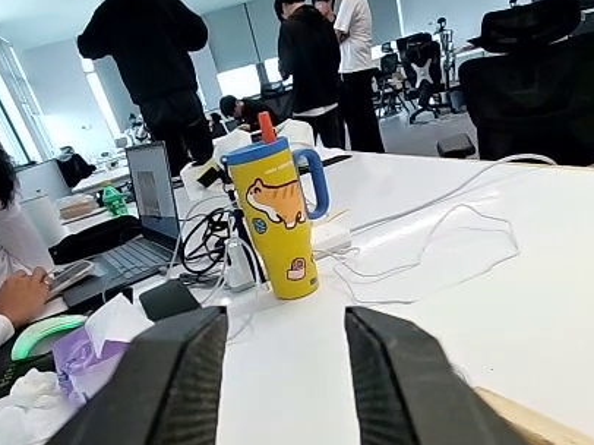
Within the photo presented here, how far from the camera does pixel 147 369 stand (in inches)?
2.59

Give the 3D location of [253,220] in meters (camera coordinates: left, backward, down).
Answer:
(0.056, -0.579, -0.002)

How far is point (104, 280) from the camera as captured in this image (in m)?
0.90

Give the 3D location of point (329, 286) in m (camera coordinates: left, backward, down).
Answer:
(-0.046, -0.609, 0.089)

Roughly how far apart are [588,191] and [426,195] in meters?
0.26

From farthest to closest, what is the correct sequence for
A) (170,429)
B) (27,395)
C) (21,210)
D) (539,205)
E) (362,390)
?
(21,210) > (539,205) > (27,395) > (362,390) > (170,429)

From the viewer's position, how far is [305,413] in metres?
0.37

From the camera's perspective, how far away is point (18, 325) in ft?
2.48

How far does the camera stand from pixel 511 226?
636 mm

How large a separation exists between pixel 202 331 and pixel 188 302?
61.6 cm

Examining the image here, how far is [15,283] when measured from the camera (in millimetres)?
810

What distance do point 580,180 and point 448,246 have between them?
26.9 centimetres

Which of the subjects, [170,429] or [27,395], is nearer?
[170,429]

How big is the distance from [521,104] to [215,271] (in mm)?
1339

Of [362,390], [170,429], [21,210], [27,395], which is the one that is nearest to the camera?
[170,429]

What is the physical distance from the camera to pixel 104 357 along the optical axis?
45.6cm

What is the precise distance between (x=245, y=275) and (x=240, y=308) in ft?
0.21

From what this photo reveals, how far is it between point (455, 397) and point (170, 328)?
49 millimetres

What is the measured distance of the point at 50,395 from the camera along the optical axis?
485mm

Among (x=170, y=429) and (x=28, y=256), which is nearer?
(x=170, y=429)

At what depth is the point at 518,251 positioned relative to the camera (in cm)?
56.2

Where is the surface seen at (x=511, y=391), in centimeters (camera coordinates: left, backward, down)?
(-16.8, -33.8, 13.2)

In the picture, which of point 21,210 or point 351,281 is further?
point 21,210
